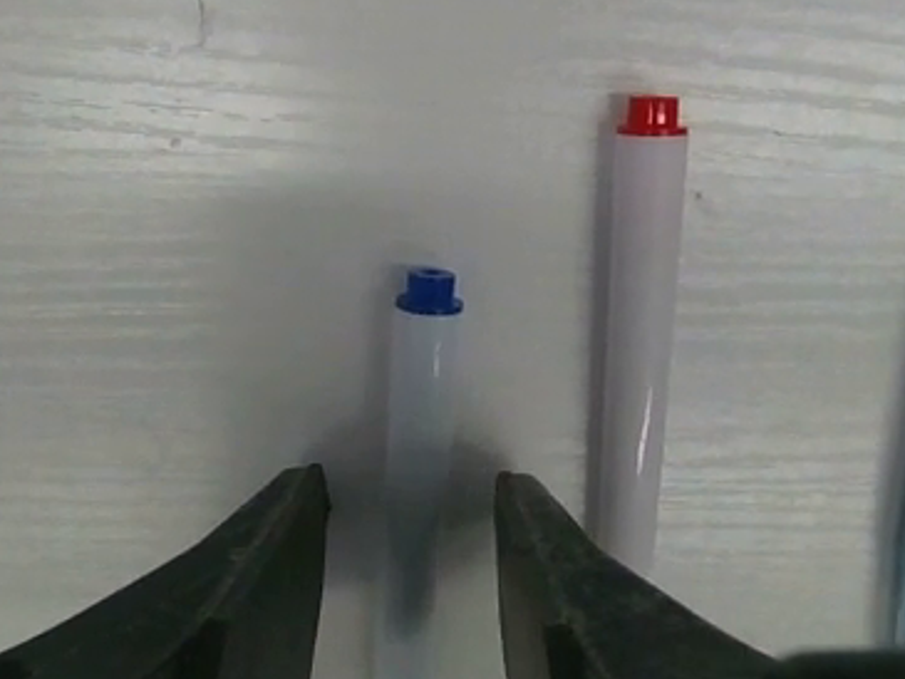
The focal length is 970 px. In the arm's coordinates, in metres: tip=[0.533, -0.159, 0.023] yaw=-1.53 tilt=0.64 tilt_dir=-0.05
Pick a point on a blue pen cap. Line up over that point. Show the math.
Blue pen cap: pixel (430, 286)
Spot straight below the gripper: (407, 486)
Offset right in the image: about 0.004 m
Offset up in the image: about 0.032 m
Image right, in the arm's axes = (cos(yaw), sin(yaw)) = (cos(-1.53), sin(-1.53)) = (0.041, -0.999)
Image up, in the arm's axes = (-sin(yaw), cos(yaw)) = (0.999, 0.041)
Move = offset right * image right + offset up * image up = 0.004 * (0.041, -0.999) + 0.032 * (0.999, 0.041) = (0.032, -0.003) m
Target = tip + move = (0.533, -0.159) + (0.032, -0.003) = (0.565, -0.162) m
Distance to move = sqrt(0.032^2 + (-0.003)^2) = 0.032 m
Lined up before moving (within 0.02 m)? 0.032 >= 0.02, so no
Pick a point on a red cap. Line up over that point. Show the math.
Red cap: pixel (650, 112)
Spot straight below the gripper: (407, 486)
Offset right in the image: about 0.033 m
Offset up in the image: about 0.055 m
Image right, in the arm's axes = (cos(yaw), sin(yaw)) = (cos(-1.53), sin(-1.53)) = (0.041, -0.999)
Image up, in the arm's axes = (-sin(yaw), cos(yaw)) = (0.999, 0.041)
Move = offset right * image right + offset up * image up = 0.033 * (0.041, -0.999) + 0.055 * (0.999, 0.041) = (0.056, -0.031) m
Target = tip + move = (0.533, -0.159) + (0.056, -0.031) = (0.589, -0.190) m
Distance to move = sqrt(0.056^2 + (-0.031)^2) = 0.064 m
Lined up before moving (within 0.02 m)? 0.064 >= 0.02, so no
